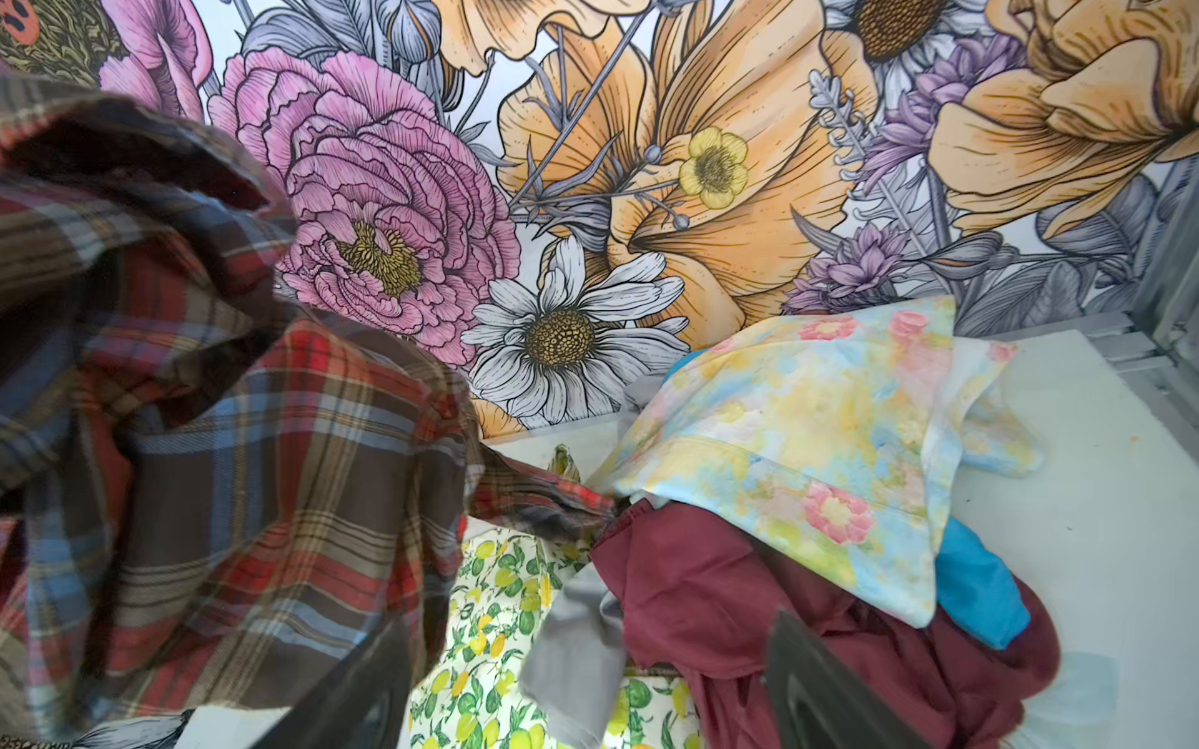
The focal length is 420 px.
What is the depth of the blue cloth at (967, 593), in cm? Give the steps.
True size: about 4.5 cm
Endpoints: (948, 613), (1001, 561)
Size in pixels = sqrt((1001 - 948)^2 + (613 - 561)^2) = 74 px
Distance from the camera = focal length * true size / size in pixels = 420 * 4.5 / 74 = 25.5 cm
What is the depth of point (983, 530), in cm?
33.2
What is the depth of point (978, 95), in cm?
30.5
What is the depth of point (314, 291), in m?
0.545
